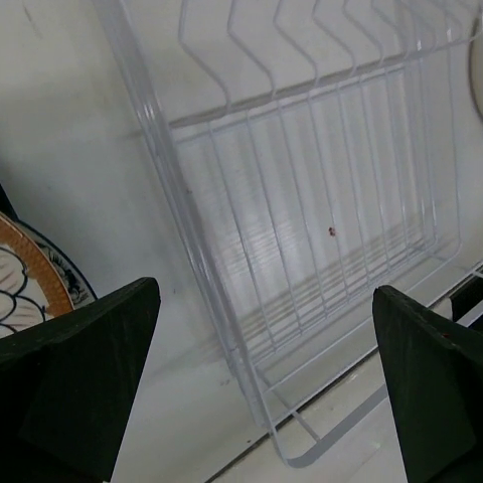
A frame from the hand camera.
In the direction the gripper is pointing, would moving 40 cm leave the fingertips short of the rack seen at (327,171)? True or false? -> False.
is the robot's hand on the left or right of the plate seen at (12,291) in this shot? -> Right.
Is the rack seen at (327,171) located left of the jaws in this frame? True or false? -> False.
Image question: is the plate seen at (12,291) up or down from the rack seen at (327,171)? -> Down.
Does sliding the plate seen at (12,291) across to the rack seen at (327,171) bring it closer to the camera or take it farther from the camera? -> Farther.
